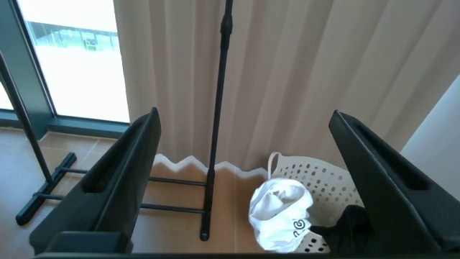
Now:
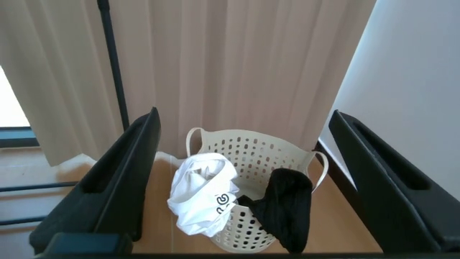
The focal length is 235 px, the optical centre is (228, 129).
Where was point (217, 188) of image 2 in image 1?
[295, 213]
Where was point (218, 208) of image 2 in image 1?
[294, 232]
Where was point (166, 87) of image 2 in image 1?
[247, 108]
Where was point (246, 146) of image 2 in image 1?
[313, 173]
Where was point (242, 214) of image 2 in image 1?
[313, 240]
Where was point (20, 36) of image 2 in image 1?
[142, 55]
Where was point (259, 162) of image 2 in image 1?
[323, 190]
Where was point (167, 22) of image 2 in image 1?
[263, 55]
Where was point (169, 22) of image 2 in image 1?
[264, 56]
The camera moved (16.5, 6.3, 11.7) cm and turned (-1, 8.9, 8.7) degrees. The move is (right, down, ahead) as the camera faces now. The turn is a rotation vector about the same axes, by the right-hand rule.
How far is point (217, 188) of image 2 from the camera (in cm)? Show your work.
In image 1: (295, 213)
Lens distortion: small
With the camera's turn undone = (295, 213) rotated by (1, -8.9, -8.7) degrees = (268, 198)
Shift in x = 268 - 217 = 51 px
Pixels from centre = 268 - 228 = 40 px
Depth = (focal length × move right - pixels from centre × move ahead) / shift = (235 × 16.5 - 40 × 11.7) / 51 = (3877.5 - 468) / 51 = 3409.5 / 51 = 66.9 cm
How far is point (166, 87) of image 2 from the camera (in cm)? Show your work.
In image 1: (247, 108)
Lens distortion: small
With the camera's turn undone = (247, 108) rotated by (1, -8.9, -8.7) degrees = (207, 104)
Shift in x = 207 - 166 = 41 px
Pixels from centre = 207 - 228 = -21 px
Depth = (focal length × move right - pixels from centre × move ahead) / shift = (235 × 16.5 - (-21) × 11.7) / 41 = (3877.5 - (-245.7)) / 41 = 4123.2 / 41 = 100.6 cm
